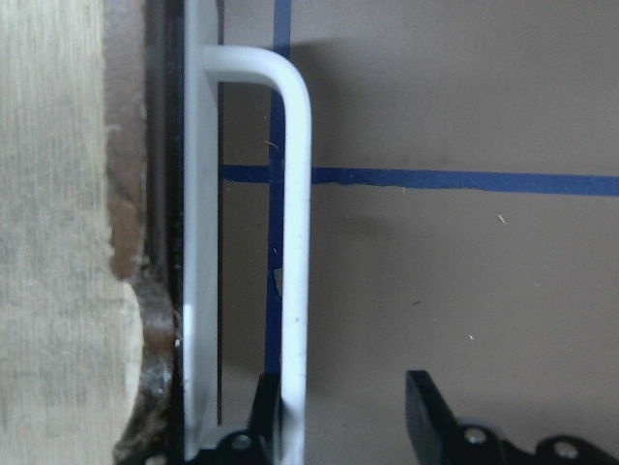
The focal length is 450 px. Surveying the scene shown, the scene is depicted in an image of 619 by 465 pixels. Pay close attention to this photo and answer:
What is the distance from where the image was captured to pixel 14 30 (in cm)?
16.2

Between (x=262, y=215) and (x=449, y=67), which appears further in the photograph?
(x=262, y=215)

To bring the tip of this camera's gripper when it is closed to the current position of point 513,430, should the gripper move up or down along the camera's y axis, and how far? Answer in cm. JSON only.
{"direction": "down", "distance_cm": 4.8}

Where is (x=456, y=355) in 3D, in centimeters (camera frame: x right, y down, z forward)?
(8.0, 6.6, 24.5)

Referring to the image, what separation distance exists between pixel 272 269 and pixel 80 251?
117 mm

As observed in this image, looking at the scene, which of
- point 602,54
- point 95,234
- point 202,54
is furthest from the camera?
point 602,54

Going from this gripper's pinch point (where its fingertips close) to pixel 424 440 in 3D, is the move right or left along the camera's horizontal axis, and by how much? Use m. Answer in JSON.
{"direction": "right", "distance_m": 0.021}

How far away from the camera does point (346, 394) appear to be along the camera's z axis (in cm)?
26.0

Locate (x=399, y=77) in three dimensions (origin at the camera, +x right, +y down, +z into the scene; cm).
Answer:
(4.8, -8.4, 24.1)

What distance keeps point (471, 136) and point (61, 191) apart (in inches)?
7.59

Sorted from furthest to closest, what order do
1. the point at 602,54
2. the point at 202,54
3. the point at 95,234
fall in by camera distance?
the point at 602,54, the point at 95,234, the point at 202,54

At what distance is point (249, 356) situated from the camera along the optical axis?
10.71 inches

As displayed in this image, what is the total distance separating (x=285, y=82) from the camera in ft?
0.40

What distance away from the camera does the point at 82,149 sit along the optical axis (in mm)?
164

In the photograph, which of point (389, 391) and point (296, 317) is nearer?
point (296, 317)

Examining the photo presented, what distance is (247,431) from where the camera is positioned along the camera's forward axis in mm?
116

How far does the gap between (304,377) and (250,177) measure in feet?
0.50

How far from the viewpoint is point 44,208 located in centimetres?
16.7

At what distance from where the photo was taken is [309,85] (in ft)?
0.83

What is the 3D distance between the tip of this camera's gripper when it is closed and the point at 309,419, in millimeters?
118

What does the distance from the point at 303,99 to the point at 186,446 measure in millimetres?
104

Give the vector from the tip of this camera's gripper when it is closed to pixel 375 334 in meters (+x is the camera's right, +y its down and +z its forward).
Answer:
(0.024, -0.001, 0.093)

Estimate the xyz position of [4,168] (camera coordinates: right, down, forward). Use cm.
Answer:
(-11.5, -2.5, 16.7)

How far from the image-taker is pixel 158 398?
0.385 feet

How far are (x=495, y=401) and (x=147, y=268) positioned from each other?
8.25 inches

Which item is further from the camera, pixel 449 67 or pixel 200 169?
pixel 449 67
